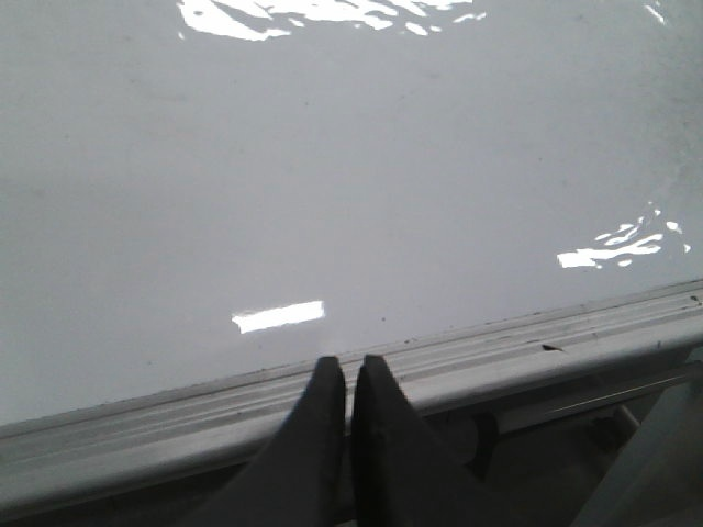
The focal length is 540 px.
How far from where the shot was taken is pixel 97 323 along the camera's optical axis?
14.3cm

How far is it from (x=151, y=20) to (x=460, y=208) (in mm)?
105

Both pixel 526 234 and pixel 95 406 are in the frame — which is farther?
pixel 526 234

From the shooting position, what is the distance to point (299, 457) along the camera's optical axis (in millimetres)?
75

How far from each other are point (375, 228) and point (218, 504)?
108mm

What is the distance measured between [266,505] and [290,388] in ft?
0.300

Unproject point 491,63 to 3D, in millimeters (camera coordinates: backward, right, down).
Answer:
(-177, 45, -58)

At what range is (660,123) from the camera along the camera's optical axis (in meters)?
0.194

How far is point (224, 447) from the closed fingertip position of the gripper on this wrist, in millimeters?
49

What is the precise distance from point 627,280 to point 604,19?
0.091m

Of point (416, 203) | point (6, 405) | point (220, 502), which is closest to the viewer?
point (220, 502)

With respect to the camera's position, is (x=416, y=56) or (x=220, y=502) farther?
(x=416, y=56)

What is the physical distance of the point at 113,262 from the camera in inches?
5.69

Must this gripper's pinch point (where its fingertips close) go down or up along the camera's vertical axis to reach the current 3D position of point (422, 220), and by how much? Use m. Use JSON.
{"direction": "up", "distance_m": 0.040}

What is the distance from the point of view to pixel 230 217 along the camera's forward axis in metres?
0.153

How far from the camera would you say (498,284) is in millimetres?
174

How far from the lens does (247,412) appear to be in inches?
5.87

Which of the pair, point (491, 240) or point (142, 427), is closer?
point (142, 427)

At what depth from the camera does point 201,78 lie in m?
0.152

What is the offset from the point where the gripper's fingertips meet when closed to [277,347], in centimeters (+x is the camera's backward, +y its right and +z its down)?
(-3.9, -2.1, -0.3)

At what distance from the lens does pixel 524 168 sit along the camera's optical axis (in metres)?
0.178

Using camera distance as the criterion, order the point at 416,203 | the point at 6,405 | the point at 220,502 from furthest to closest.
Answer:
1. the point at 416,203
2. the point at 6,405
3. the point at 220,502

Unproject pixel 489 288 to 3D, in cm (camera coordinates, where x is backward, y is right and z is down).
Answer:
(-17.3, 4.4, 1.5)

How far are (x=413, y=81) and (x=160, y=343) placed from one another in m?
0.107

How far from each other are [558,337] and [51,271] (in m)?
0.151

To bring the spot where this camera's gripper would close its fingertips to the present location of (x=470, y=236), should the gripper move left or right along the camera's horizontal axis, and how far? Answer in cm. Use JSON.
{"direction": "right", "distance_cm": 3.8}

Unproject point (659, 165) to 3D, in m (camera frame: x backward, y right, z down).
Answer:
(-0.193, 0.108, -0.027)
